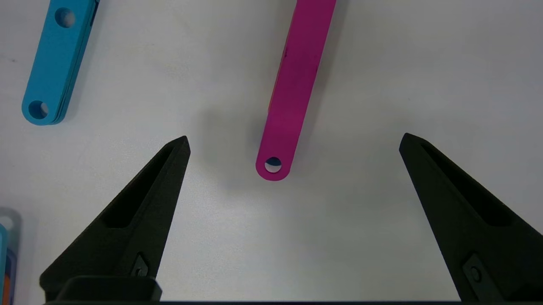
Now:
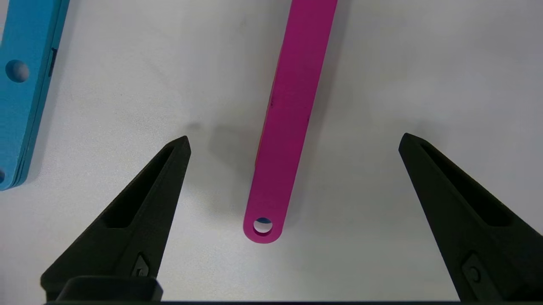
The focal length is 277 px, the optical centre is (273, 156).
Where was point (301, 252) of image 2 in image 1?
[305, 194]
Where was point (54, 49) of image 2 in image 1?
[96, 1]
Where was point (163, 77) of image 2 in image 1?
[191, 31]
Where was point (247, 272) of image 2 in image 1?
[256, 210]
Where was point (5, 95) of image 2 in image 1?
[53, 38]
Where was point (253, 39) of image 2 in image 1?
[270, 1]
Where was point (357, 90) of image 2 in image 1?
[359, 50]
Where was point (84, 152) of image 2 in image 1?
[117, 95]
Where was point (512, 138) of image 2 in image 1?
[492, 99]
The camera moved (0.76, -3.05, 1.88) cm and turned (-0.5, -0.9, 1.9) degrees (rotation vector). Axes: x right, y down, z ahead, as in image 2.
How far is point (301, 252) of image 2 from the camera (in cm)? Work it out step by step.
In image 1: (305, 194)
Lens distortion: small
Corrected for the turn = (305, 194) rotated by (0.5, 0.9, -1.9) degrees = (311, 190)
Disparity in y = 190 - 252 = -62 px
Pixels from centre = 190 - 156 = 34 px
Depth = (focal length * move down - pixels from centre * move ahead) / disparity = (277 * (-3.05) - 34 * 1.88) / (-62) = (-844.85 - 63.92) / (-62) = -908.77 / (-62) = 14.7 cm
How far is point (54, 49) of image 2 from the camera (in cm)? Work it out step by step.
In image 1: (96, 1)
Lens distortion: small
Corrected for the turn = (96, 1) rotated by (0.5, 0.9, -1.9) degrees = (96, 5)
Disparity in y = 5 - 49 = -44 px
Pixels from centre = 5 - 156 = -151 px
Depth = (focal length * move down - pixels from centre * move ahead) / disparity = (277 * (-3.05) - (-151) * 1.88) / (-44) = (-844.85 - (-283.88)) / (-44) = -560.97 / (-44) = 12.7 cm
